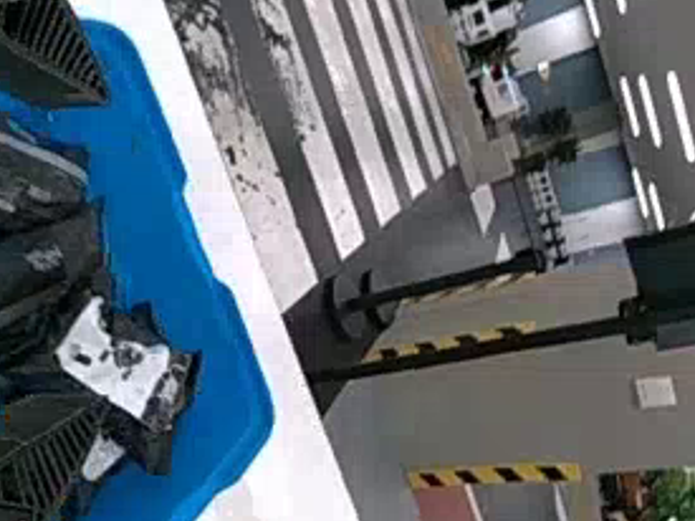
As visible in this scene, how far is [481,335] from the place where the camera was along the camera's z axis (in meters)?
2.483

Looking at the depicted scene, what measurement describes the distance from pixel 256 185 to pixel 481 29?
799.4 centimetres

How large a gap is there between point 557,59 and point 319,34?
10568mm

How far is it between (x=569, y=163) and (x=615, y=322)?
11.870 meters

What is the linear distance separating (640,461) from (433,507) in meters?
1.135

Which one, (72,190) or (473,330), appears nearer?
(72,190)

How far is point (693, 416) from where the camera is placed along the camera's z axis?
2.256 metres

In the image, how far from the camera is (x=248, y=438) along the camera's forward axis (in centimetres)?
40.0

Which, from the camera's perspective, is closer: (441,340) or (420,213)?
(441,340)

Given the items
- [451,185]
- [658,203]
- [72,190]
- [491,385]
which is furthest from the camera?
[658,203]

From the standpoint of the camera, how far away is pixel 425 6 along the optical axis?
6.624 m

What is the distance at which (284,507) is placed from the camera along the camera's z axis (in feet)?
1.770

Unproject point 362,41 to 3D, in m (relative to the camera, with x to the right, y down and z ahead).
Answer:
(0.104, -1.610, 4.006)

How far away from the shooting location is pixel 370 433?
253.0cm

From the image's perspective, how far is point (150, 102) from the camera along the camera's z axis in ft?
1.263

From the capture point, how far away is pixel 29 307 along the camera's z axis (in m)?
0.285

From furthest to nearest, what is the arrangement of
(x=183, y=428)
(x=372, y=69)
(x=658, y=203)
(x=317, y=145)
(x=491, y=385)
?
(x=658, y=203) > (x=372, y=69) > (x=317, y=145) > (x=491, y=385) > (x=183, y=428)

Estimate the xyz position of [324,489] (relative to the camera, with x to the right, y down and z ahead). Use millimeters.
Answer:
(-27, 256, 613)

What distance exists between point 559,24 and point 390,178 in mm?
10197

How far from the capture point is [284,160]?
7.899 feet

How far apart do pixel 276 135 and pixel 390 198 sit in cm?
142.7

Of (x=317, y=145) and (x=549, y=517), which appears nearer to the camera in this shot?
(x=317, y=145)

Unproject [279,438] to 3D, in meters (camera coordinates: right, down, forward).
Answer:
(-0.071, 0.183, 0.561)
